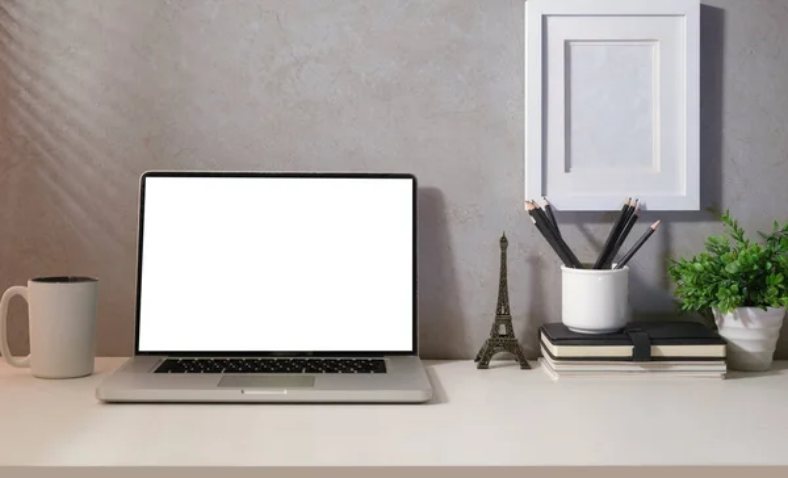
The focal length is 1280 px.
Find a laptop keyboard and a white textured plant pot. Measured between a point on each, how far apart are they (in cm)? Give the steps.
Laptop keyboard: at (271, 365), depth ≈ 152.2 cm
White textured plant pot: at (750, 336), depth ≈ 155.7 cm
Gap across the image ≈ 58.3 cm
Depth gap = 155.7 - 152.2 = 3.5 cm
Distance = √(gap across the image² + depth gap²) = √(58.3² + 3.5²) = 58.4 cm
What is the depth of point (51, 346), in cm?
151.1
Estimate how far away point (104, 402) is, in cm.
141.1
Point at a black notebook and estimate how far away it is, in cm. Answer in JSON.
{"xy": [634, 342], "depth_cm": 151.8}
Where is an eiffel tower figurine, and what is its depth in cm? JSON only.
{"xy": [502, 323], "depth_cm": 159.4}
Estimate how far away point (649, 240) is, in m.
1.663
